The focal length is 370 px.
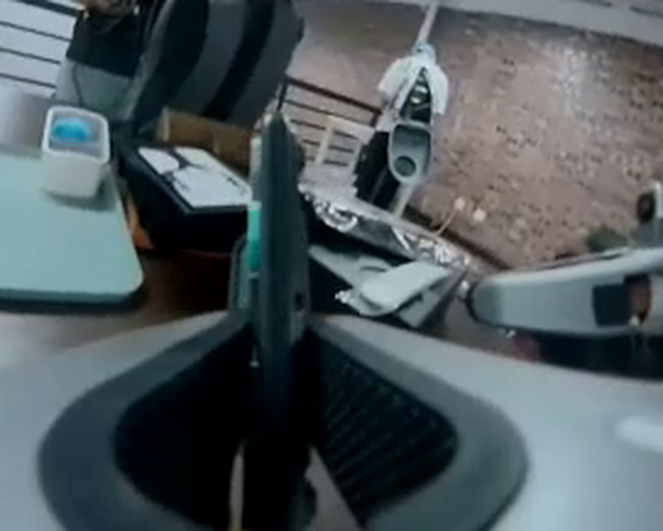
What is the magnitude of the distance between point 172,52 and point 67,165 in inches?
11.69

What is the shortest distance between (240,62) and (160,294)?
17.43 inches

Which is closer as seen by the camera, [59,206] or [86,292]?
[86,292]

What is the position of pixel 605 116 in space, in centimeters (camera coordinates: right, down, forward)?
(245.5, -109.9, 277.3)

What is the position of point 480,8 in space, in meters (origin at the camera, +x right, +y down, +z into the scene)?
(1.753, -2.607, 3.269)

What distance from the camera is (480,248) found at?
373.8 cm

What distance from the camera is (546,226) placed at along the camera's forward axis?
3270 mm

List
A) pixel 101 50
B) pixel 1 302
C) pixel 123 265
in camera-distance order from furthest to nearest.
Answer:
pixel 101 50, pixel 123 265, pixel 1 302

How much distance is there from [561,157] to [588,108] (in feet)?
1.638

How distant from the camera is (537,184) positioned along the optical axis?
3275 mm

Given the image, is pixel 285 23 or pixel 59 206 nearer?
pixel 59 206

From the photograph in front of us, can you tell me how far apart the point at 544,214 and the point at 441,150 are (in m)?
1.250

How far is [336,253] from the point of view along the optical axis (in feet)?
1.501

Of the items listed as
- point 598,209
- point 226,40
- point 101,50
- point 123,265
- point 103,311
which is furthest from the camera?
point 598,209

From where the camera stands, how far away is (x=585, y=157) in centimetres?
295.0

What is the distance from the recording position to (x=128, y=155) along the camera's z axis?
0.393 meters

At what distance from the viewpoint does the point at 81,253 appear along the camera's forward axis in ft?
1.175

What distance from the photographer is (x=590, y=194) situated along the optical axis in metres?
2.968

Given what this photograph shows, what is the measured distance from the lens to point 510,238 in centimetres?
352.4

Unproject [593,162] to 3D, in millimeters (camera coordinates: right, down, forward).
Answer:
(2316, -730, 2915)

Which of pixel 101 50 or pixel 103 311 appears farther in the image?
pixel 101 50

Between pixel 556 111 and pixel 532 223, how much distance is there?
105.6 centimetres

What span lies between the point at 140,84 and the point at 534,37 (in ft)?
12.710
